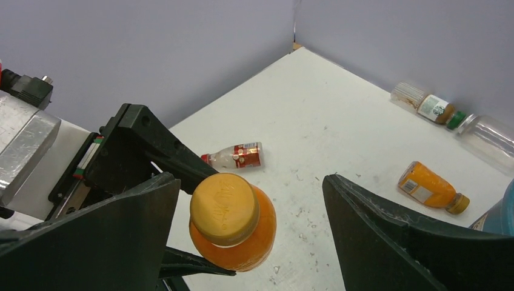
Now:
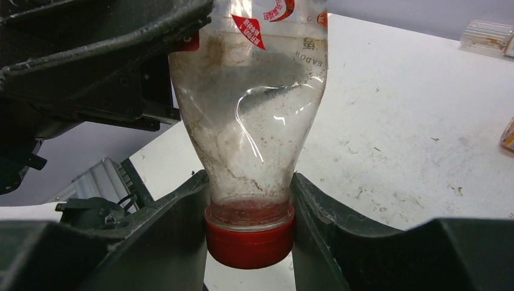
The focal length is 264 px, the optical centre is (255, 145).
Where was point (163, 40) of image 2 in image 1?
moved
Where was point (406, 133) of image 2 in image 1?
[339, 167]
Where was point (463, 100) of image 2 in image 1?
[383, 145]
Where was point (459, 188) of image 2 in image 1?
hidden
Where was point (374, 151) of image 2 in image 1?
[315, 180]
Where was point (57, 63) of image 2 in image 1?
moved
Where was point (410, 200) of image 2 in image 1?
hidden
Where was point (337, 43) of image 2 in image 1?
[301, 78]
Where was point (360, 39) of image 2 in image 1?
[320, 77]
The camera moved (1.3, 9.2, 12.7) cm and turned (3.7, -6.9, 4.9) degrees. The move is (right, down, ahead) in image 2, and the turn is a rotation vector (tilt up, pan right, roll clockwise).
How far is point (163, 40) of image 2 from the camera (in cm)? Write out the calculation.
Match in image 1: it moved, so can't triangulate
Depth ≈ 8.0 cm
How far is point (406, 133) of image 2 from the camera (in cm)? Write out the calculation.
Match in image 1: (339, 167)
Lens distortion: small
Corrected for the turn = (339, 167) rotated by (-3.7, 6.9, -4.9) degrees = (379, 177)
Disparity in y = 177 − 133 = 44 px
Pixels from centre = 177 − 145 = 32 px
Depth = (focal length × move down − pixels from centre × move ahead) ÷ disparity = (264 × 9.2 − 32 × 12.7) ÷ 44 = (2428.8 − 406.4) ÷ 44 = 2022.4 ÷ 44 = 46.0 cm
